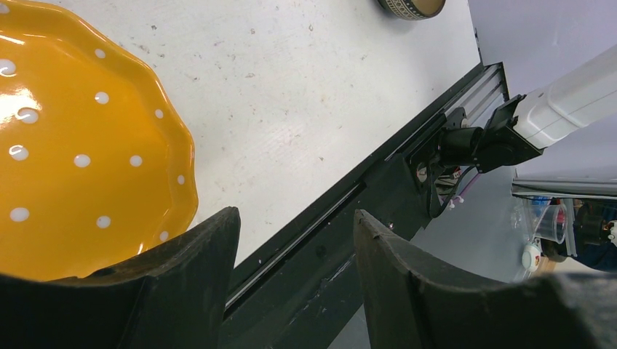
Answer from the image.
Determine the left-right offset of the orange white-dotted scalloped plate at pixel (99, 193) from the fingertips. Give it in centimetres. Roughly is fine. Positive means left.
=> 13
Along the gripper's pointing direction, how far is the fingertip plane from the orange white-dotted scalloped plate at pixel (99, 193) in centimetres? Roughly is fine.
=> 3
